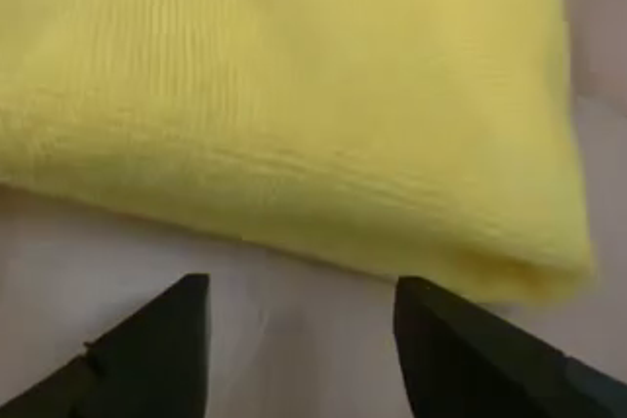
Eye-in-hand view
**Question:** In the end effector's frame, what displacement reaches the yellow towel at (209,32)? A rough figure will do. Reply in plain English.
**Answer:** Using the gripper's own axes, the move from the fingertips to the yellow towel is 2 cm to the left, 4 cm up and 2 cm forward.

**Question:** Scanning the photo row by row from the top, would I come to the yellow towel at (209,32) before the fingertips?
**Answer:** Yes.

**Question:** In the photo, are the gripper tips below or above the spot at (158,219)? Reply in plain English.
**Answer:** In the photo, the gripper tips are below the spot at (158,219).

